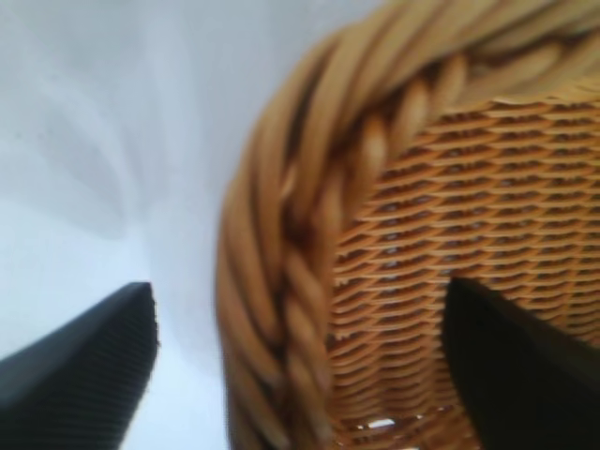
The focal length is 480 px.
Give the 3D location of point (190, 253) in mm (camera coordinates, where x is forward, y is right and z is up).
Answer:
(156, -37, -13)

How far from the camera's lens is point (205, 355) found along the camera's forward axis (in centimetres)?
16.9

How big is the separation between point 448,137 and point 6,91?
12.6 centimetres

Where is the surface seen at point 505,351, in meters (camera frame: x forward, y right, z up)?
(0.093, 0.038, -0.027)

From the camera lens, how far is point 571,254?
0.186 meters

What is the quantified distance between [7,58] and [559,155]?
0.556ft

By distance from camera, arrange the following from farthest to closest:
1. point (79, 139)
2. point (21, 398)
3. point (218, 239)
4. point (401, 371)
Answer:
point (401, 371), point (218, 239), point (79, 139), point (21, 398)

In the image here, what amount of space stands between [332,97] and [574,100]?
0.083 metres

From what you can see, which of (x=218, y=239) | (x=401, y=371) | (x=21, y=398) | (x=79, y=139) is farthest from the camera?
(x=401, y=371)

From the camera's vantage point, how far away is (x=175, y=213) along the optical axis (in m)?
0.151

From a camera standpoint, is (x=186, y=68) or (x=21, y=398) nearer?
(x=21, y=398)

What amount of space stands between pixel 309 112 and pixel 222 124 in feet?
0.088

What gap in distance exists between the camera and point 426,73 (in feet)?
0.494

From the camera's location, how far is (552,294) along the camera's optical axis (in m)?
0.190

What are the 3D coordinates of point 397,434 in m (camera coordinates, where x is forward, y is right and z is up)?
(0.190, 0.036, -0.087)

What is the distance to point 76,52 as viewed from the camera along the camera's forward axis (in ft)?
0.422

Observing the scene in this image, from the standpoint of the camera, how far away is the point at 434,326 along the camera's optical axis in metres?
0.178

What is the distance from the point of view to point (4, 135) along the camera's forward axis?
129 millimetres

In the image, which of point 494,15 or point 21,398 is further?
point 494,15

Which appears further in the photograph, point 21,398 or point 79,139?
point 79,139

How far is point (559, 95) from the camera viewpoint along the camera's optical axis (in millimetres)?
161

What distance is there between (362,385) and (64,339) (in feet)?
0.388

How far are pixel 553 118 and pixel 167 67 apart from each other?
4.90 inches
